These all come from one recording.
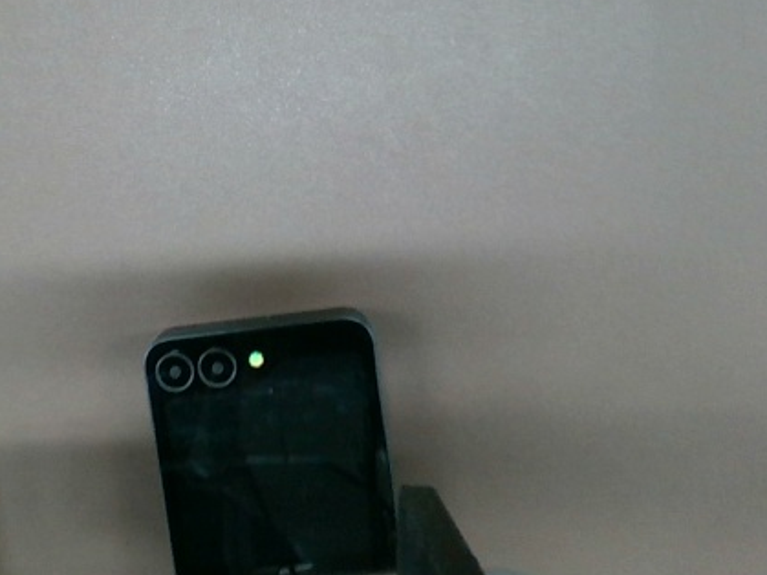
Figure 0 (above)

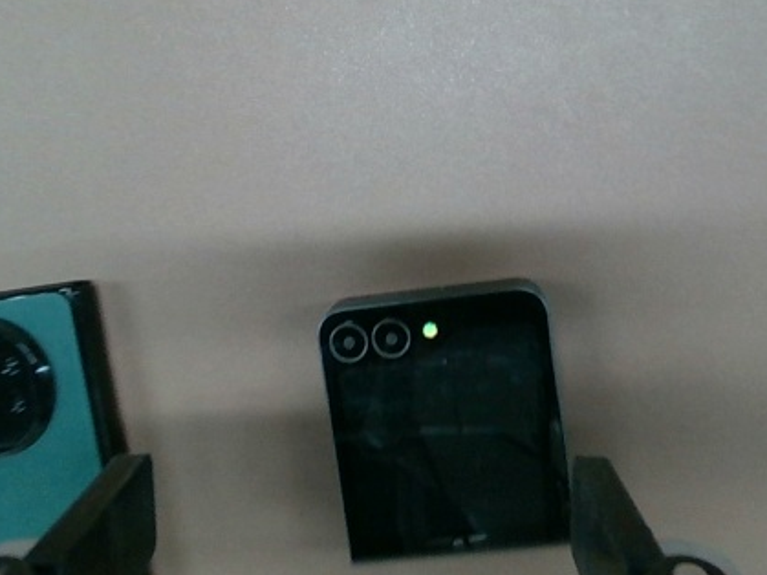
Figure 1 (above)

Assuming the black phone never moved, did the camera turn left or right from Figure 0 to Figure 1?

left

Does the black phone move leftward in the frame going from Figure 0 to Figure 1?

no

